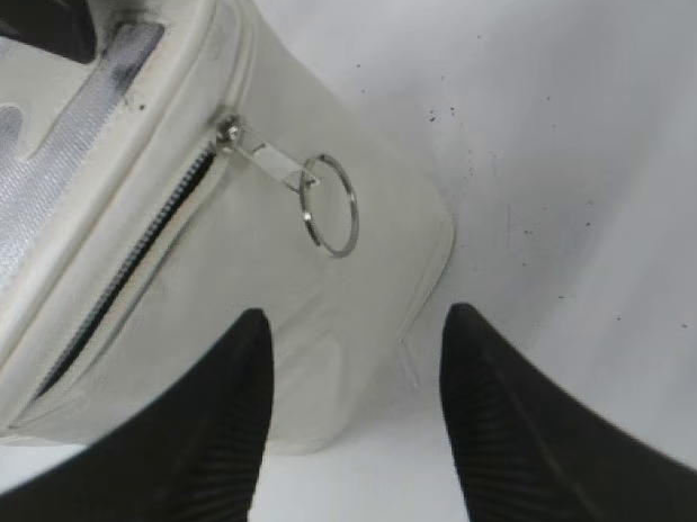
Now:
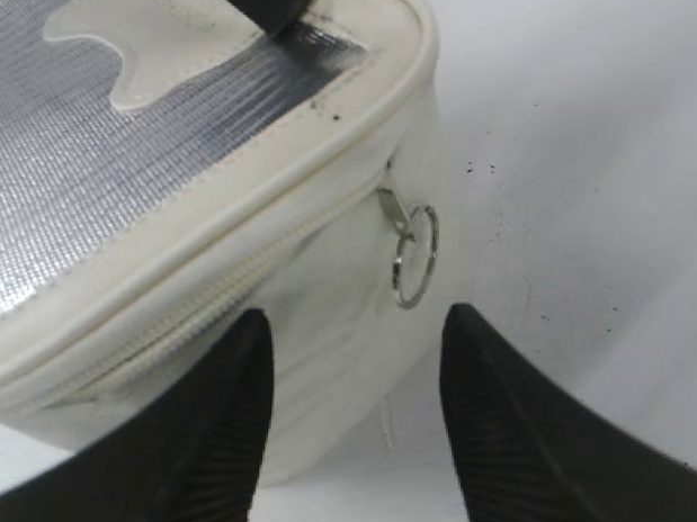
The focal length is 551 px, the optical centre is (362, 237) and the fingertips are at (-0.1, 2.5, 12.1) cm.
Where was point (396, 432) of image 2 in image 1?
[416, 373]
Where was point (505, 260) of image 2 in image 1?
[480, 191]
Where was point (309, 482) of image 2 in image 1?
[351, 438]
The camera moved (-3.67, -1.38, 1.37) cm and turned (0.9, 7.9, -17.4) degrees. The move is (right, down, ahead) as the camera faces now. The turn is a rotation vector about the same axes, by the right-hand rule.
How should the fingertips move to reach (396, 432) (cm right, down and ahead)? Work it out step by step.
Same point in image 1: (416, 373)
Lens distortion: small
Corrected for the turn = (416, 373) rotated by (-0.9, -7.9, 17.4) degrees = (296, 381)
Parallax in x = 296 - 396 = -100 px
Pixels from centre = 296 - 362 = -66 px
Depth = (focal length * move right - pixels from centre * move ahead) / parallax = (551 * (-3.67) - (-66) * 1.37) / (-100) = (-2022.17 - (-90.42)) / (-100) = -1931.75 / (-100) = 19.3 cm
Right of the camera = (x - centre x) * depth / focal length = (396 - 362) * 19.3 / 551 = 1.2 cm
Down from the camera = (y - centre y) * depth / focal length = (432 - 237) * 19.3 / 551 = 6.8 cm
Offset = (right, down, depth) - fingertips = (1.2, 6.8, 19.3) - (-0.1, 2.5, 12.1) = (1.3, 4.3, 7.2) cm
Between the fingers? no
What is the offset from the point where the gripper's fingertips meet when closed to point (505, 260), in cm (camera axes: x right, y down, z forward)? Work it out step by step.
Same point in image 1: (480, 191)
Lens distortion: small
Corrected for the turn = (480, 191) rotated by (-0.9, -7.9, 17.4) degrees = (410, 226)
Parallax in x = 410 - 505 = -95 px
Pixels from centre = 410 - 362 = 48 px
Depth = (focal length * move right - pixels from centre * move ahead) / parallax = (551 * (-3.67) - 48 * 1.37) / (-95) = (-2022.17 - 65.76) / (-95) = -2087.93 / (-95) = 22.0 cm
Right of the camera = (x - centre x) * depth / focal length = (505 - 362) * 22.0 / 551 = 5.7 cm
Down from the camera = (y - centre y) * depth / focal length = (260 - 237) * 22.0 / 551 = 0.9 cm
Offset = (right, down, depth) - fingertips = (5.7, 0.9, 22.0) - (-0.1, 2.5, 12.1) = (5.8, -1.6, 9.9) cm
Between the fingers? no
